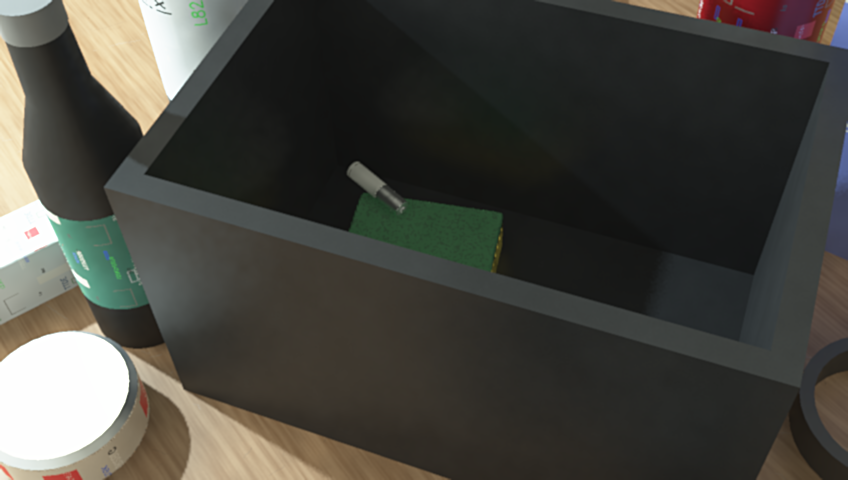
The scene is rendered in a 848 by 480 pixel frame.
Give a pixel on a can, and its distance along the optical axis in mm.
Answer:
(69, 408), 542 mm

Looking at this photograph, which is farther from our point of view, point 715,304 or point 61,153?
point 715,304

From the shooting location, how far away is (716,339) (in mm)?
397

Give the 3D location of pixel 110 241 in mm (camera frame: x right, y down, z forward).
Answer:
(-161, 1, 532)

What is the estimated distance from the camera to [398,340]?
462 millimetres

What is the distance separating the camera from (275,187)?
60.4 cm

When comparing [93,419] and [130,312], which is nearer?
[93,419]

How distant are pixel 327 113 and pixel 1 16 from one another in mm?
242

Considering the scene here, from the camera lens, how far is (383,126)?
0.647 m

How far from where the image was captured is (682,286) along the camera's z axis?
2.037 ft

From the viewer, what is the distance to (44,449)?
0.527m

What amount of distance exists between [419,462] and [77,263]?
8.26 inches

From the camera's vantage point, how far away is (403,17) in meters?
0.574

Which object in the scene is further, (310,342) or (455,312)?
(310,342)

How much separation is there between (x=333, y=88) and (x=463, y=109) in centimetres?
8.5

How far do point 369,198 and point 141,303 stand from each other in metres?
0.149

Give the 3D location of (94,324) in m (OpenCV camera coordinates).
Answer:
(-0.197, 0.050, 0.619)

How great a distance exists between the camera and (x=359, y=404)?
522mm
